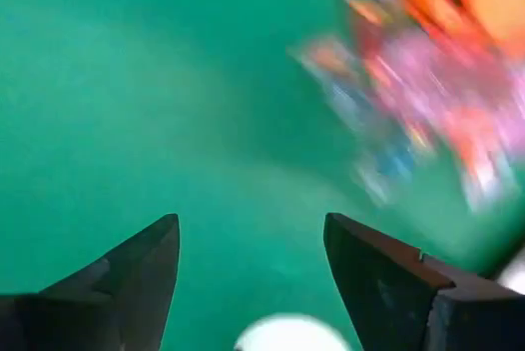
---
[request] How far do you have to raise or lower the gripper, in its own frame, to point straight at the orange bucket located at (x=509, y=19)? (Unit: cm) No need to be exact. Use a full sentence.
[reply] To bring the jaws onto the orange bucket located at (x=509, y=19) vertically in the wrist view, the gripper should travel 7 centimeters up.
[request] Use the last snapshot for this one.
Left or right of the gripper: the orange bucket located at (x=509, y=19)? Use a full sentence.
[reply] The orange bucket located at (x=509, y=19) lies to the gripper's right.
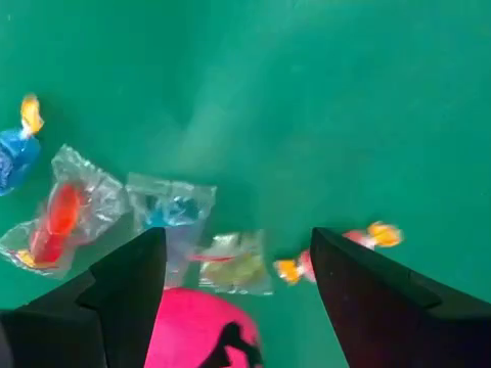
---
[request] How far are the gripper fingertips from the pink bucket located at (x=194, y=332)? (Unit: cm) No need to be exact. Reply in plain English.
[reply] Straight-line range from the fingertips to the pink bucket located at (x=194, y=332): 8 centimeters.
